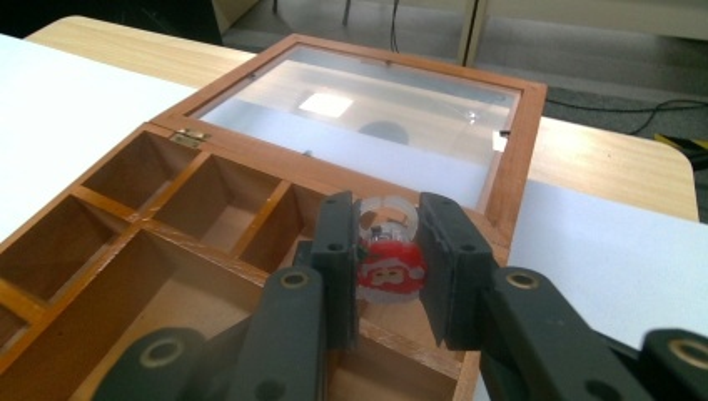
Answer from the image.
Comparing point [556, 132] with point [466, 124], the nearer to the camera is point [466, 124].
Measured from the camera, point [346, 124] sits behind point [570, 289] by 0.093 metres.
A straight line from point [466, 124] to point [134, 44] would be 0.448 metres long.
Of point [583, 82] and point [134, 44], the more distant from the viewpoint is point [583, 82].
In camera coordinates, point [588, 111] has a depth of 1.295 metres.
